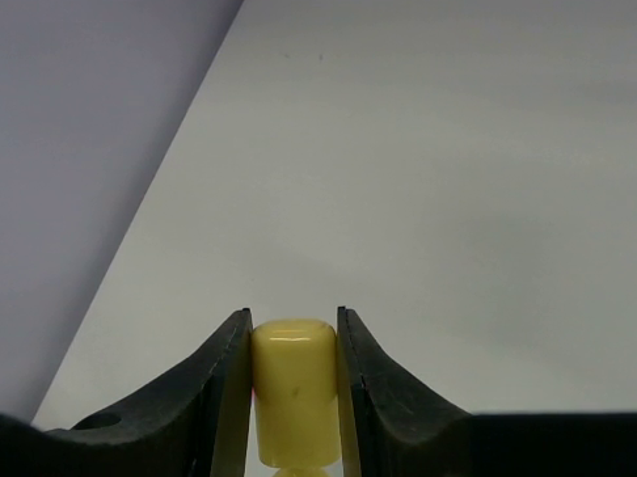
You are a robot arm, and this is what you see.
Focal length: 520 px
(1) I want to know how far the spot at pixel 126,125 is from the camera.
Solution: Maybe 605 millimetres.
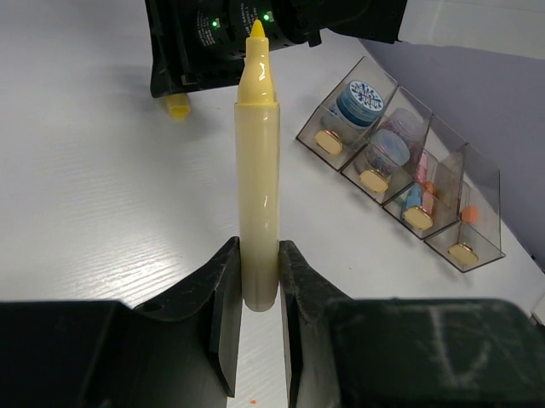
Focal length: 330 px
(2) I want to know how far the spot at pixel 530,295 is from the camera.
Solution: Maybe 530 millimetres.
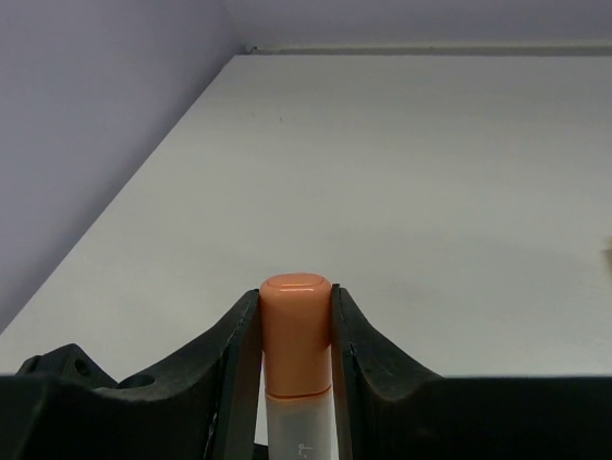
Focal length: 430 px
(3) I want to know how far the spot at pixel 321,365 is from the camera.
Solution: Maybe 140 millimetres.
